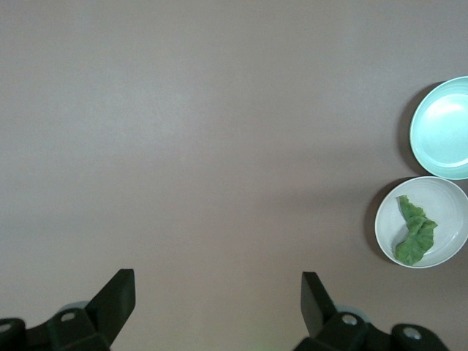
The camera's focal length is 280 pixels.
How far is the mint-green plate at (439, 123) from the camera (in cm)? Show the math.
True size ≈ 17.6 cm
Edge pixels: (438, 85), (438, 176)
Size in pixels = 176 - 85 = 91 px
Distance from the camera = focal length · true size / size in pixels = 280 · 17.6 / 91 = 54.2 cm
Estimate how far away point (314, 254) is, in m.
0.620
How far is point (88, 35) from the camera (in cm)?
55.2
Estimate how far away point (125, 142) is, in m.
0.587
